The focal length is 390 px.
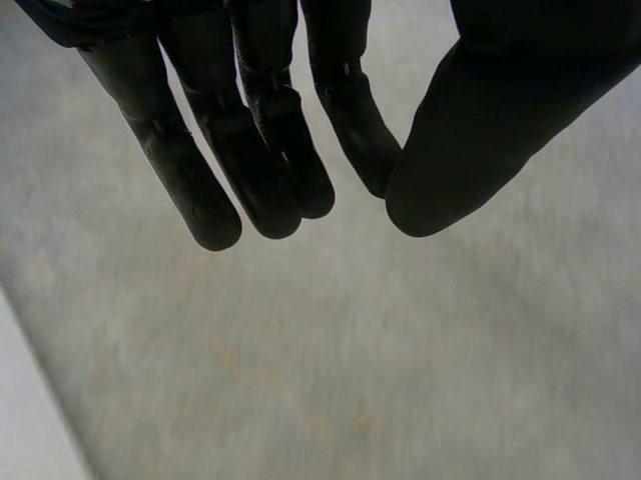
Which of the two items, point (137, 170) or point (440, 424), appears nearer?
point (440, 424)

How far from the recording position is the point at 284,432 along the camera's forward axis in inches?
20.41

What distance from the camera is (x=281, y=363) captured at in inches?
21.83

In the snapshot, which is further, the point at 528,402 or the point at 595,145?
the point at 595,145

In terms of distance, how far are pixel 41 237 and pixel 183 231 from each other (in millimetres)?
250

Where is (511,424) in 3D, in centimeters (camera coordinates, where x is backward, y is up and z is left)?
(-50.1, -23.3, -24.4)

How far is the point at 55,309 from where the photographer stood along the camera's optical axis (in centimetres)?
61.4

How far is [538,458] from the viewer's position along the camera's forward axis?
0.483 m

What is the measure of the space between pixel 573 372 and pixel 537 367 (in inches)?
1.81

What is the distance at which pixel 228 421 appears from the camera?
529 mm

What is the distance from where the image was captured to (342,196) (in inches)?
25.80

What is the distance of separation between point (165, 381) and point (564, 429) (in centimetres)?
53.5

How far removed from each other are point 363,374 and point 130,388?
0.331 metres

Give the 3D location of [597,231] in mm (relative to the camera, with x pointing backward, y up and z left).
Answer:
(-596, 18, -422)

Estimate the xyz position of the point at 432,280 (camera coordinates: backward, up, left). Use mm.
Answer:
(-586, -55, -165)

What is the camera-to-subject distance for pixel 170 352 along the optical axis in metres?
0.574

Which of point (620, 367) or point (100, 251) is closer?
point (620, 367)

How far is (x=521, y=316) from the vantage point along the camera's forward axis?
1.820 feet

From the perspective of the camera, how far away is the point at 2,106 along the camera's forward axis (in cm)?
78.0

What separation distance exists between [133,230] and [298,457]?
0.442 m

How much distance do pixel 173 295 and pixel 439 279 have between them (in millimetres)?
406
